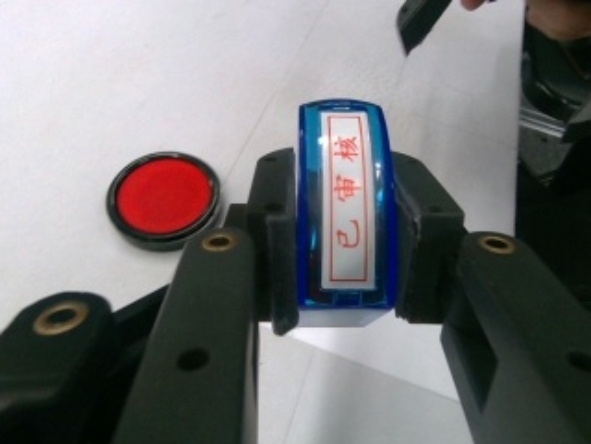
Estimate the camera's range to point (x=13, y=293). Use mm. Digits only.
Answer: 223
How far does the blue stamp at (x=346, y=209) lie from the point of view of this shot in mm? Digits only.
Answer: 96
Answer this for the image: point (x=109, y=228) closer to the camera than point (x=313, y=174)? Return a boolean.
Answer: false
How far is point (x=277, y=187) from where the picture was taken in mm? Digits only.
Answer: 96
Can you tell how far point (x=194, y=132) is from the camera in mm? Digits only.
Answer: 295
